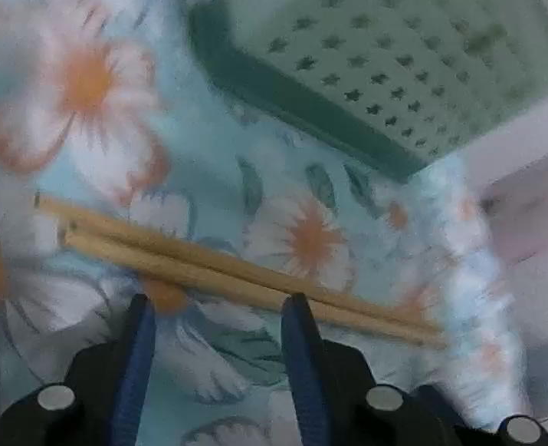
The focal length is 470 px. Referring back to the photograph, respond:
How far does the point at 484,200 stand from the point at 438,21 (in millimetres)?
1732

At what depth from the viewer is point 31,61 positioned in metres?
0.112

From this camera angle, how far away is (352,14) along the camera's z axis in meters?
0.182

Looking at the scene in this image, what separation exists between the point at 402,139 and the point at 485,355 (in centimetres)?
17.6

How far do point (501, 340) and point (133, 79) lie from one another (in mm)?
347

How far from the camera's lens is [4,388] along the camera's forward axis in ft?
0.292

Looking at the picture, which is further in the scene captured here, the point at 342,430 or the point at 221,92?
the point at 221,92

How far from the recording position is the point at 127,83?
134 mm

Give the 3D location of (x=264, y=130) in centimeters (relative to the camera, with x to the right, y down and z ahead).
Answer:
(-0.4, -4.1, 20.8)

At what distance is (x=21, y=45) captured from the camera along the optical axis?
0.360 feet

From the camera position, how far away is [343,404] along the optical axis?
86 millimetres

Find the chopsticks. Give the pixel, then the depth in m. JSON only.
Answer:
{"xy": [236, 271], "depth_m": 0.156}

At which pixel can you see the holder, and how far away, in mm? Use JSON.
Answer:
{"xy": [395, 16], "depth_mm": 184}

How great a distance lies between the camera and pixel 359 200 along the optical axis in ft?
0.821

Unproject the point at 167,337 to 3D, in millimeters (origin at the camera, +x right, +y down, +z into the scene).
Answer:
(-30, 33, 131)

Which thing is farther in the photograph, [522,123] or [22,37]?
[522,123]

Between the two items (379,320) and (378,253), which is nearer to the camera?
(379,320)

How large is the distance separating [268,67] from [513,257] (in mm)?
1589

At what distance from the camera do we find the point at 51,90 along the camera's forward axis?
0.117 metres
